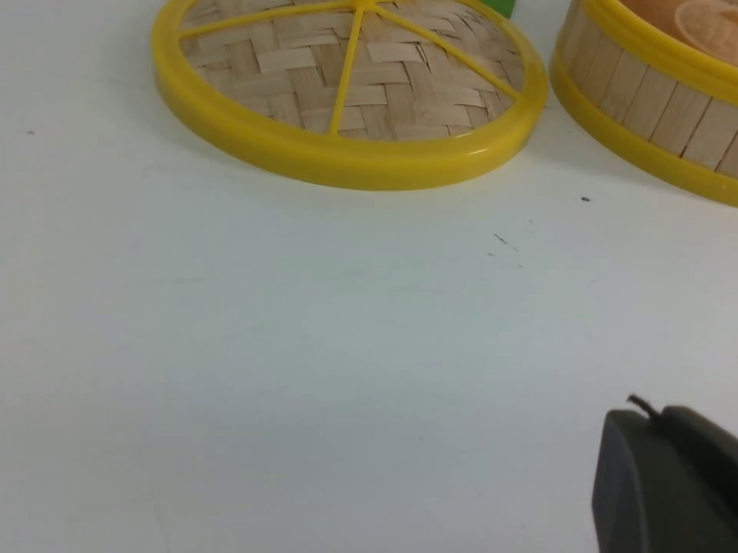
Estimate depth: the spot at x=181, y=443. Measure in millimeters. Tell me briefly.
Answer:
That's 225 mm.
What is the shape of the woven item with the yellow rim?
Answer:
It is round, like a flat disc.
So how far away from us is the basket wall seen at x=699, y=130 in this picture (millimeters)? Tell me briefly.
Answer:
Its depth is about 349 mm.
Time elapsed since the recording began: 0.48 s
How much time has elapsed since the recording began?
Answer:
0.48 s
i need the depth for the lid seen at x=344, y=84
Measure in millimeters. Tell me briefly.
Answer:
Roughly 340 mm.
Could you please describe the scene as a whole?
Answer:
The photograph shows a pale, mostly empty surface with a few small dark marks. Near the top are a woven disc with a yellow rim and, to its right, part of a round container with yellow bands. A dark object, probably part of the gripper, intrudes at the lower right corner.
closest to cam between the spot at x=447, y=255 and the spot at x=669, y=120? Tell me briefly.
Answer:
Closer: the spot at x=447, y=255
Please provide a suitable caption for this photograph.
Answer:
A woven, yellow-rimmed disc and part of a round container rest on a pale surface.
